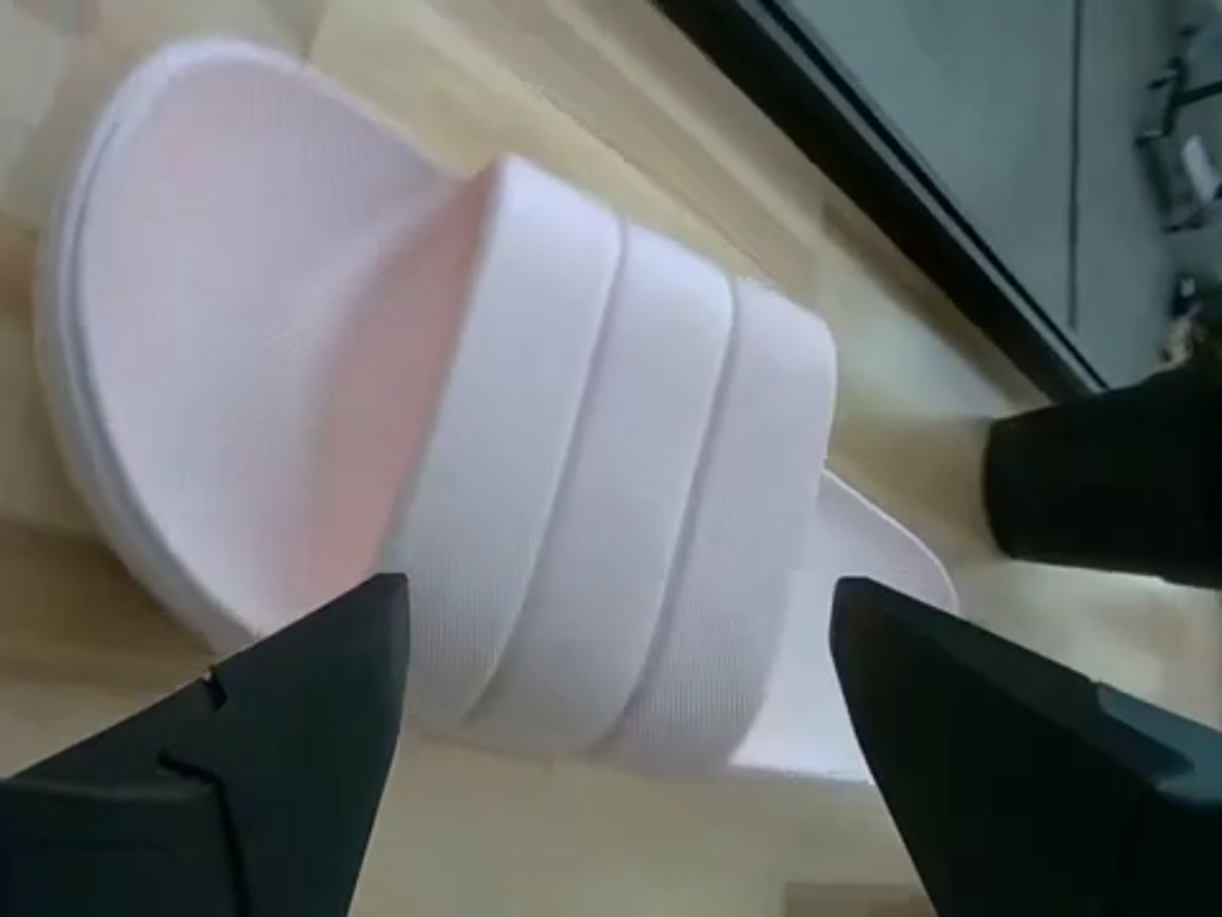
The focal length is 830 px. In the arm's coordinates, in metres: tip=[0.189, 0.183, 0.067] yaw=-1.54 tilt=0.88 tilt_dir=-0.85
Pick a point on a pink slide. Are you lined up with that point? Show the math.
Pink slide: pixel (467, 520)
Going straight down, the gripper lands at: (519, 610)
Gap right in the picture ≈ -0.010 m
Gap up in the picture ≈ 0.012 m
Picture right, in the arm's axes = (cos(yaw), sin(yaw)) = (cos(-1.54), sin(-1.54)) = (0.031, -1.000)
Picture up, in the arm's axes = (-sin(yaw), cos(yaw)) = (1.000, 0.031)
Move = gap right · picture right + gap up · picture up = -0.010 · (0.031, -1.000) + 0.012 · (1.000, 0.031) = (0.012, 0.010) m
Target = tip + move = (0.189, 0.183) + (0.012, 0.010) = (0.201, 0.193) m
Length of the move = √(0.012² + 0.010²) = 0.016 m
Lined up (within 0.02 m)? 0.016 < 0.02, so yes
